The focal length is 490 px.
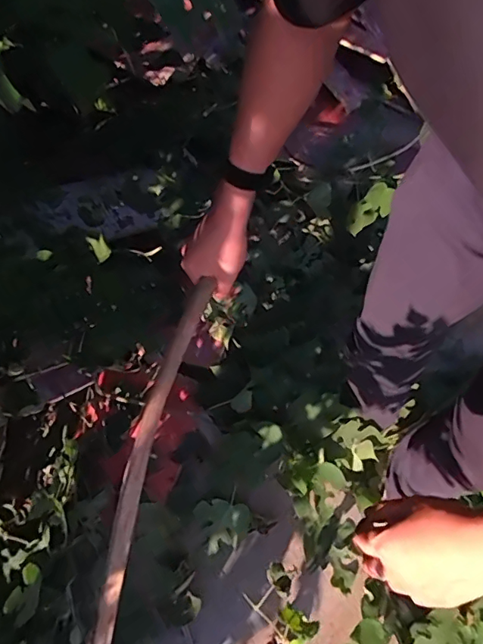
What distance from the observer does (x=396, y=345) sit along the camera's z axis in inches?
29.83

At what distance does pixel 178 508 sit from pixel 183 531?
0.050m

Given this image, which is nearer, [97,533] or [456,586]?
[456,586]

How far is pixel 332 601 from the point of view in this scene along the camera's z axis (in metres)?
1.063

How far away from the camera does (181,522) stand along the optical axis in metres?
1.080

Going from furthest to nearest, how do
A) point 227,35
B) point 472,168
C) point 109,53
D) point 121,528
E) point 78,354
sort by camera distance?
point 227,35 → point 109,53 → point 78,354 → point 121,528 → point 472,168

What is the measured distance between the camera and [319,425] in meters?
1.117

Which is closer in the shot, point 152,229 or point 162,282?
point 162,282

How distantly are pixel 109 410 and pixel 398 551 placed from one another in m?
0.838

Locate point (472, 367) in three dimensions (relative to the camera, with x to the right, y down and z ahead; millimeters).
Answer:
(565, 110, 1234)

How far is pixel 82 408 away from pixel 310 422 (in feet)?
1.744

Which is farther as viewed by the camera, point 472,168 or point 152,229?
point 152,229

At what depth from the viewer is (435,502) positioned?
467mm

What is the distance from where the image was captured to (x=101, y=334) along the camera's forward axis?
3.500 ft

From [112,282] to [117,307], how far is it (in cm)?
5.8

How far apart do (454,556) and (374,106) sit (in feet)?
5.484

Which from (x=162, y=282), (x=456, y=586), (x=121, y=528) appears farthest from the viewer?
(x=162, y=282)

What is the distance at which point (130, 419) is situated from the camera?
3.821ft

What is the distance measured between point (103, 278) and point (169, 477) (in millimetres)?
463

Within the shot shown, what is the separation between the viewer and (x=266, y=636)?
101.0cm

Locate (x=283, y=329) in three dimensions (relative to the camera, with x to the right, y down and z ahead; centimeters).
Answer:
(11.1, 2.0, 131.5)

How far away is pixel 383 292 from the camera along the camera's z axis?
73.3 cm

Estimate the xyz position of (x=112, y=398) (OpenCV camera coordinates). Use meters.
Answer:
(-0.311, 0.181, 1.170)
